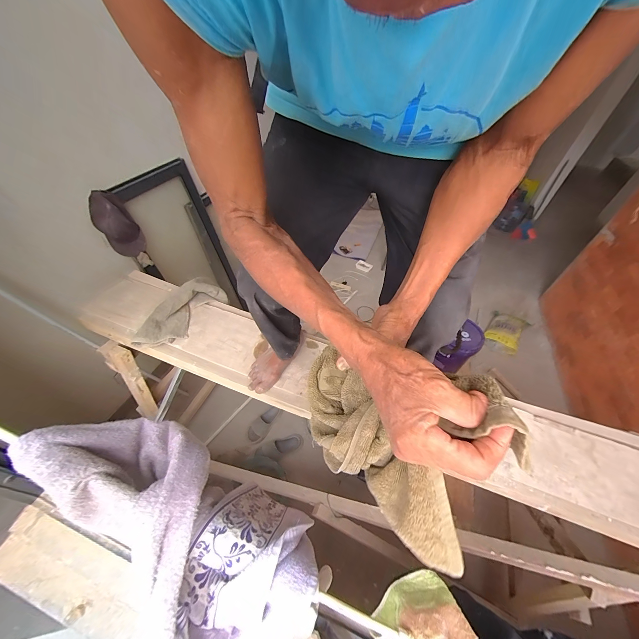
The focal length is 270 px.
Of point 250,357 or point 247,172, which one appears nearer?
point 247,172

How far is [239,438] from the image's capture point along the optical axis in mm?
1604

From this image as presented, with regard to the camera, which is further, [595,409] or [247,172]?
[595,409]

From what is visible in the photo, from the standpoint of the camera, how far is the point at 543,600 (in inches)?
35.62

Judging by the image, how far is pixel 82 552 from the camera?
2.019 feet

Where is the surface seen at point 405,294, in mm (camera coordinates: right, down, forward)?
(116, -34, 363)

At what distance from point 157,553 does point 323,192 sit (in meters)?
0.528

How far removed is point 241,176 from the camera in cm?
25.3

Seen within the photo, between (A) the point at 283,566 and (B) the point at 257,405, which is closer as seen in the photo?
(A) the point at 283,566

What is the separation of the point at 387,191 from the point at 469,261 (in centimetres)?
15.4

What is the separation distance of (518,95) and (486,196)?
0.101m

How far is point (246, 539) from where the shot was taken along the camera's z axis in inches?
14.51

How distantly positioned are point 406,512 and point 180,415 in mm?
1506

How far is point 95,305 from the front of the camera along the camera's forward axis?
0.894 metres

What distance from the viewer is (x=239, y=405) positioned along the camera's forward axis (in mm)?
1748

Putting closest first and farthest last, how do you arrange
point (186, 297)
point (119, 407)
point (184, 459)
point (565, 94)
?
point (565, 94)
point (184, 459)
point (186, 297)
point (119, 407)

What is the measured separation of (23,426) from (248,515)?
1326mm

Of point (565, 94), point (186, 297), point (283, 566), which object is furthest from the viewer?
point (186, 297)

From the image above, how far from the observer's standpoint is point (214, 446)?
1.567 meters

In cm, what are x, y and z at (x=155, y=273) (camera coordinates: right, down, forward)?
(-83.4, -23.2, 137.0)

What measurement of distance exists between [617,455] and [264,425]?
1.497 metres

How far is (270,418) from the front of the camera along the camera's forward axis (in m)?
1.687

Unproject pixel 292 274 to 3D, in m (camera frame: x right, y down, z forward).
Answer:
(-0.029, -0.048, 0.288)
